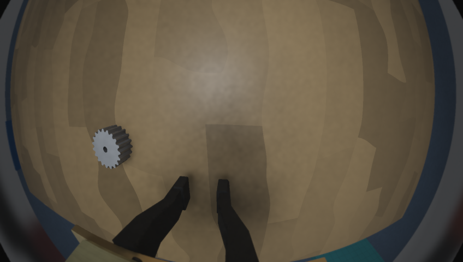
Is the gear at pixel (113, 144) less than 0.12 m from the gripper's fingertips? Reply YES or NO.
YES
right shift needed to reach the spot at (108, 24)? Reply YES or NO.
NO
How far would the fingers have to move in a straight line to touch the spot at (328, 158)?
approx. 117 mm
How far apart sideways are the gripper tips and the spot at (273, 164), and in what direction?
right 58 mm
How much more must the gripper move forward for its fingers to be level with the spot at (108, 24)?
approx. 18 mm
